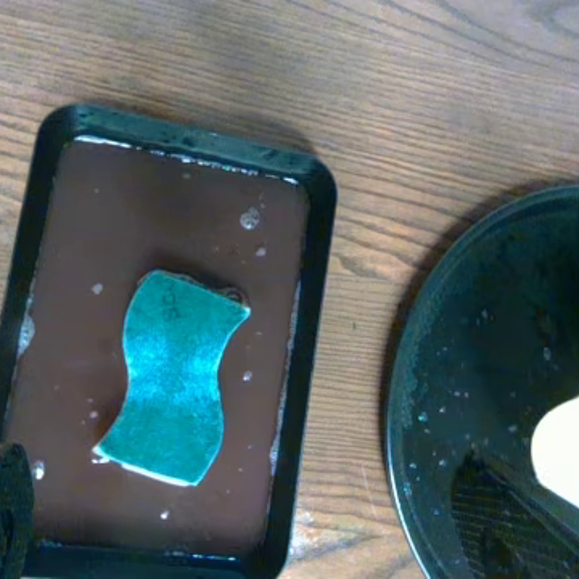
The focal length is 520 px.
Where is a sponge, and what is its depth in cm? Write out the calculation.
Position in the image: (172, 375)
Edge pixels: (151, 477), (195, 281)
Size in pixels = √((195 − 151)² + (477 − 281)²) = 201 px
Real size ≈ 12.1 cm
Depth = focal length × real size ÷ size in pixels = 520 × 12.1 ÷ 201 = 31.3 cm
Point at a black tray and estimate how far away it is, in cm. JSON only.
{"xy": [451, 370], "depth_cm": 38.1}
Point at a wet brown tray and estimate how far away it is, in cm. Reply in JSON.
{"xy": [73, 242], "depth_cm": 33.9}
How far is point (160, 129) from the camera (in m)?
0.34
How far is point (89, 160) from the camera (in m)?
0.35
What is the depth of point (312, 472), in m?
0.36
